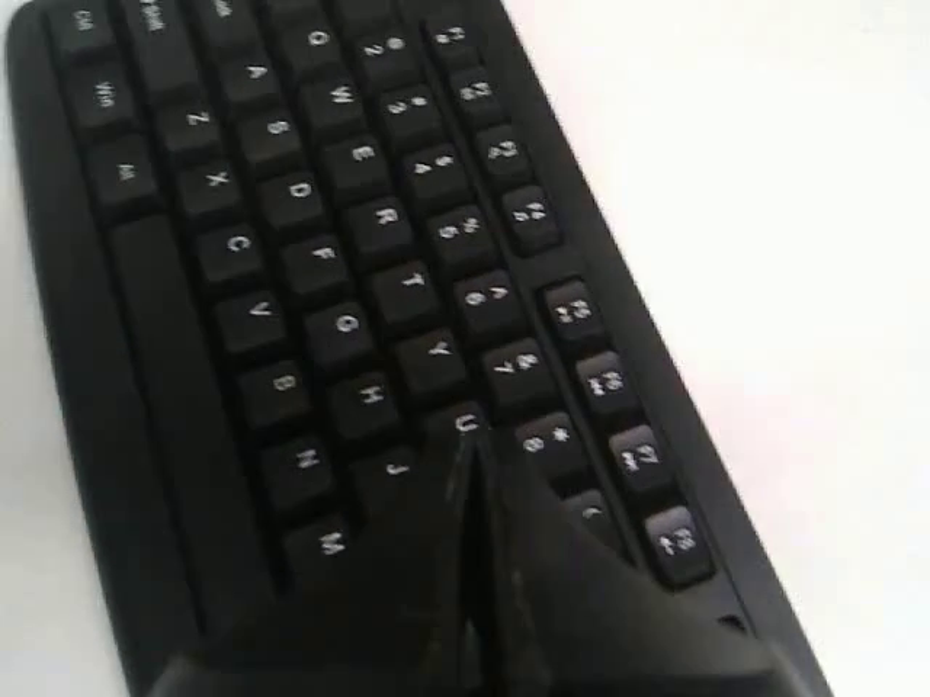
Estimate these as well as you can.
am i left of the keyboard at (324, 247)
(yes/no)
=> No
Where along the depth axis is the keyboard, counting from the camera? Give it in cm. Just the number.
=> 18.0
